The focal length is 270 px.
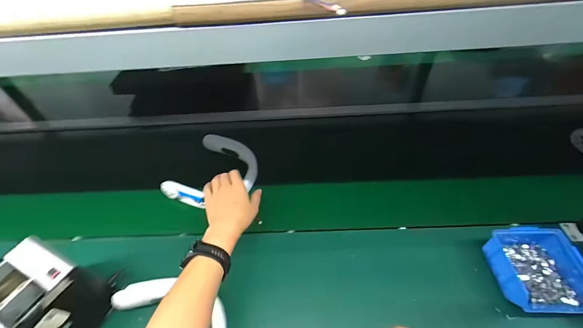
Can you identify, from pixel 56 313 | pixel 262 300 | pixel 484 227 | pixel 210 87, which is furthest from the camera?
pixel 210 87

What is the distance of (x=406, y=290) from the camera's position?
1.917 feet

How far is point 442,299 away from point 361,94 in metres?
1.200

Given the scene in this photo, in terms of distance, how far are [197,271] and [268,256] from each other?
47.7 centimetres

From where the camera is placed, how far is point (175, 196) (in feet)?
2.207

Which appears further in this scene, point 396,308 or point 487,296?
point 396,308

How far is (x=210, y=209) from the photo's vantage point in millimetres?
524

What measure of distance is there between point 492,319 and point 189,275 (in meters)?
0.526

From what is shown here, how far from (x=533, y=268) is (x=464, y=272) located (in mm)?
152

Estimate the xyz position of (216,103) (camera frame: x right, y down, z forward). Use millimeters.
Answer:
(-260, -210, 925)

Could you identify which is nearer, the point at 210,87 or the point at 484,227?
the point at 484,227

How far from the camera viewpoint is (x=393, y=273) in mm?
613

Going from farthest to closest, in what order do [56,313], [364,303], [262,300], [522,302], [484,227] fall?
[262,300] → [364,303] → [484,227] → [522,302] → [56,313]

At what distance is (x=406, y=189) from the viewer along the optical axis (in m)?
1.218

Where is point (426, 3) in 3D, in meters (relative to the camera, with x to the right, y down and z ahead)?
(0.132, -0.156, 0.261)

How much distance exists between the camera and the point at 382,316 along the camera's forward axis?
629 millimetres

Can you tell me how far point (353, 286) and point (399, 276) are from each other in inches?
5.70

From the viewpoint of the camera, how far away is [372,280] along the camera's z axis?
0.657m

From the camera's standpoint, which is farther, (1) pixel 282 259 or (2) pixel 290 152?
(2) pixel 290 152

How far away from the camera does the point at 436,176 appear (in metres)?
1.046

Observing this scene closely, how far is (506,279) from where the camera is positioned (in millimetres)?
491

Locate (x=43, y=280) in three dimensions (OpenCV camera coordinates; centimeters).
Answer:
(-37.9, 17.8, 41.0)

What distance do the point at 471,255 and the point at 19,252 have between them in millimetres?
810
